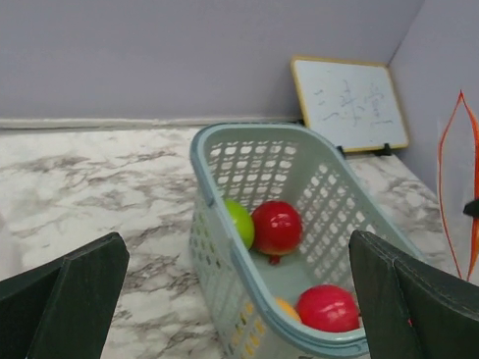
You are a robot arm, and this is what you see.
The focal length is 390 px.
With respect to the gripper tips, the lateral displacement of the basket near (x=233, y=295) is 0.014 metres to the left.
The axial distance from the jaws to the basket near (x=233, y=295) is 0.083 metres.
